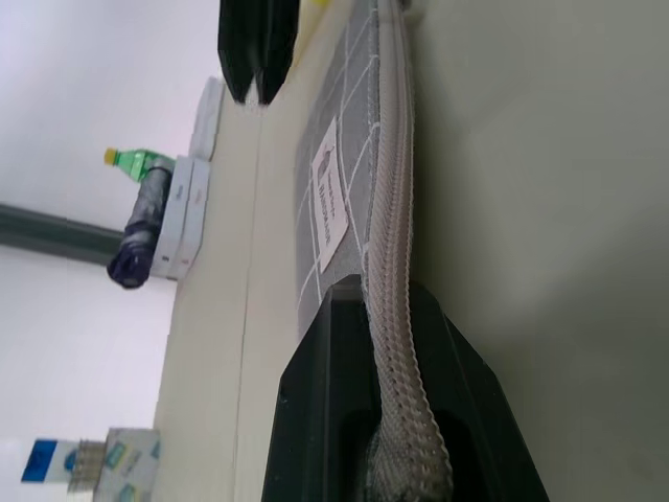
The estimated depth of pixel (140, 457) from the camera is 47.4 centimeters.
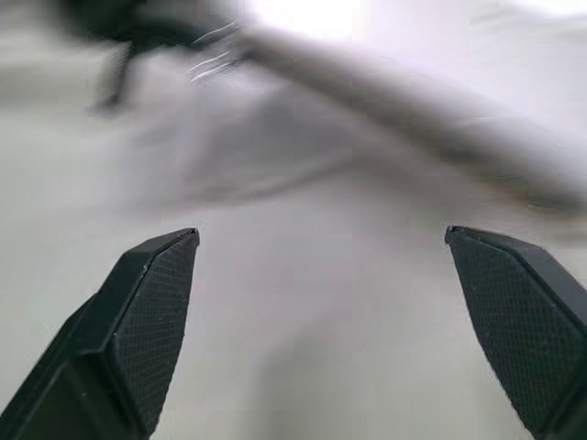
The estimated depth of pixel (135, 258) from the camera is 7.4 centimeters.
